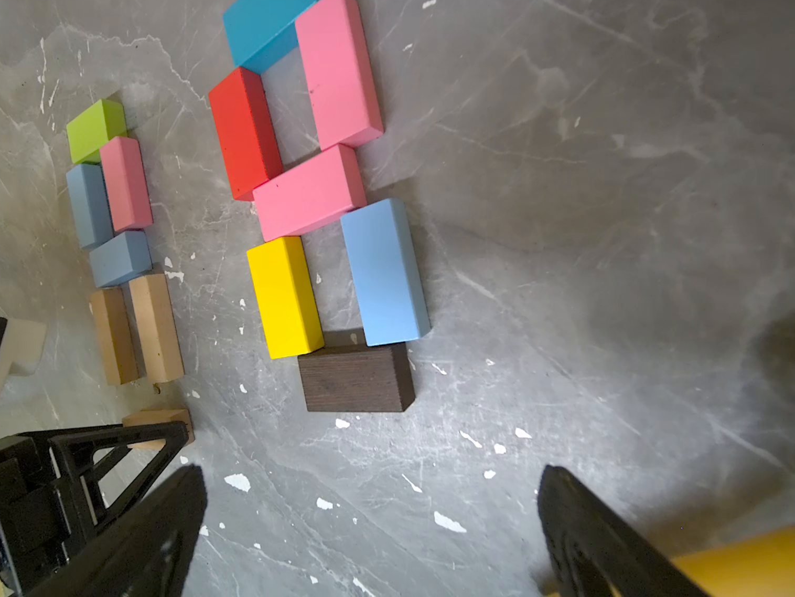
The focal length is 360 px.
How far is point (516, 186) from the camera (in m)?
0.144
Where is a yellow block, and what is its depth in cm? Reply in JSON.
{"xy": [277, 263], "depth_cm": 19.2}
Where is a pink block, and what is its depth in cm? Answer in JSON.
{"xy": [330, 27], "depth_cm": 16.1}
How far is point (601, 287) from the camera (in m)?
0.134
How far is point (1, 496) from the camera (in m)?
0.174
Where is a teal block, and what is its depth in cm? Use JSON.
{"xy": [260, 18], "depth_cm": 18.0}
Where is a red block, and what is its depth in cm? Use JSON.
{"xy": [239, 105], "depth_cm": 19.3}
